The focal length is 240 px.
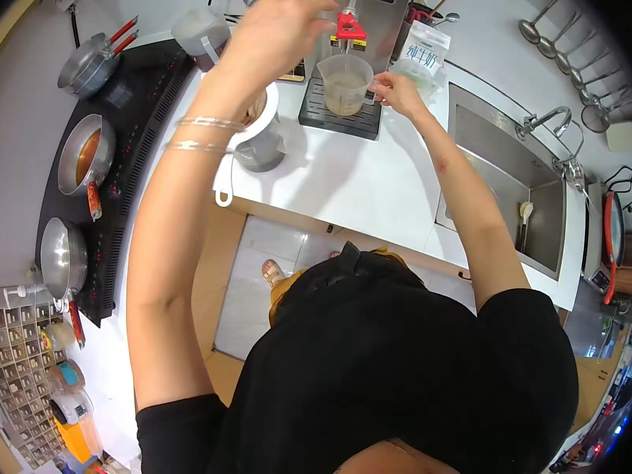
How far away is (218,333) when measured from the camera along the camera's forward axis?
1.25 m

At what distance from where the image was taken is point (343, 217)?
0.52 metres

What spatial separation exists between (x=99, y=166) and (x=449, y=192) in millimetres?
736

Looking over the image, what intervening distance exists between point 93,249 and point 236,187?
419 mm

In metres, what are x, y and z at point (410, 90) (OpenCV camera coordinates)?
(0.163, -0.246, 0.331)

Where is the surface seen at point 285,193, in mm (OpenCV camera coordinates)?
(-64, -94, 518)

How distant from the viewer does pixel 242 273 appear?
1278 millimetres

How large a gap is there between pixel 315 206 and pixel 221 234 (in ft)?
2.69

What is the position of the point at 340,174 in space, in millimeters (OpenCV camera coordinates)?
(55, -139, 525)

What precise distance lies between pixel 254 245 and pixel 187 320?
111.3 centimetres

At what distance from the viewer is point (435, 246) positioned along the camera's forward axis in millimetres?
516

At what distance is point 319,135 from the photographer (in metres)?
0.53

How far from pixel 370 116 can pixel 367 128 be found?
0.04m

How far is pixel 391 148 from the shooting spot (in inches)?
20.59

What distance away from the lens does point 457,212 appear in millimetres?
320

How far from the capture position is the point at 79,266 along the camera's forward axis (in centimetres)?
37.9

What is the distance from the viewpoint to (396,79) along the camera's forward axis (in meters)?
0.34
